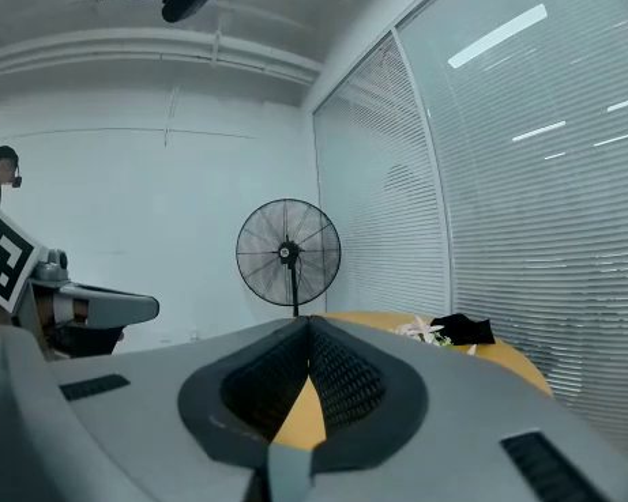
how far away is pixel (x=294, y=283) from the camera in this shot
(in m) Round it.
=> 1.56 m
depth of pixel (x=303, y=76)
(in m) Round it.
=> 1.57 m
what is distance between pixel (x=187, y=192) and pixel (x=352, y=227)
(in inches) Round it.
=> 54 in
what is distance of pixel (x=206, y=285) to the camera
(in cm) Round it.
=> 160 cm
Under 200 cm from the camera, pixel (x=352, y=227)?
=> yes
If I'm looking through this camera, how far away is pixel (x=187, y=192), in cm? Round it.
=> 149 cm
